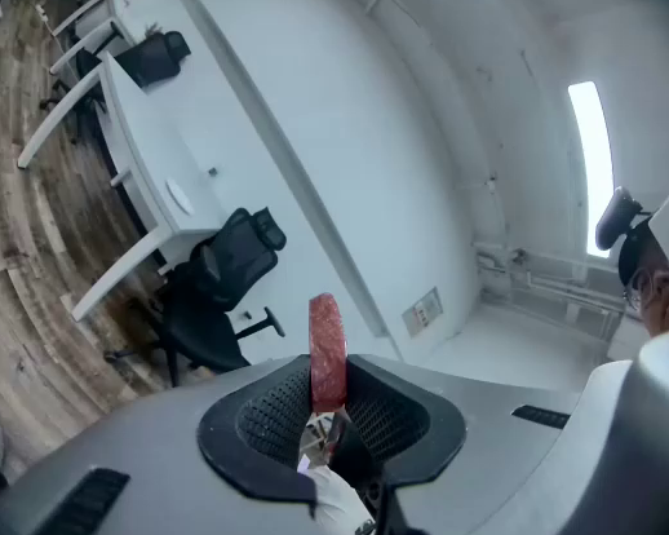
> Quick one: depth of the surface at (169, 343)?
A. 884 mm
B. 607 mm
B
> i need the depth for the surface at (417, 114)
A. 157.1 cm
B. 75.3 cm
A
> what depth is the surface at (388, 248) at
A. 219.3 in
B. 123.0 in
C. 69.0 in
C
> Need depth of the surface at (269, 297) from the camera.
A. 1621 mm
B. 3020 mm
A
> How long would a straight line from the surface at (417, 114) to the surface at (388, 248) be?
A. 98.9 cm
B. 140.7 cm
B
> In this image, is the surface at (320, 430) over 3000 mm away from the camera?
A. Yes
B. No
B
